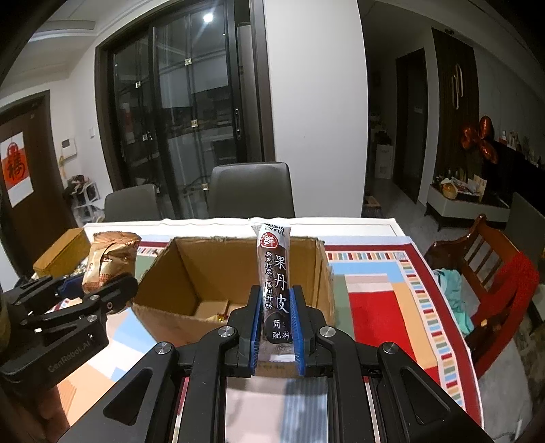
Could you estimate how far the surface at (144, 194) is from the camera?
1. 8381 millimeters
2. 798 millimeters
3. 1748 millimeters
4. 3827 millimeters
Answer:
2. 798 millimeters
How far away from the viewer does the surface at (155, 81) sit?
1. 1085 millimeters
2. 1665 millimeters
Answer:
1. 1085 millimeters
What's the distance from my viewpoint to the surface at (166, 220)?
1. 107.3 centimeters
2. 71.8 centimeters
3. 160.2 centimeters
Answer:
2. 71.8 centimeters
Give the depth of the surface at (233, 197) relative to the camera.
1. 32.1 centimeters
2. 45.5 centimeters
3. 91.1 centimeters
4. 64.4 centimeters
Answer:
3. 91.1 centimeters
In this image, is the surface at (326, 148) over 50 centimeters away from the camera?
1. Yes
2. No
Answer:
1. Yes
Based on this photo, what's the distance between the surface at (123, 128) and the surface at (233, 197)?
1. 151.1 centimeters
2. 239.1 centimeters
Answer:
1. 151.1 centimeters
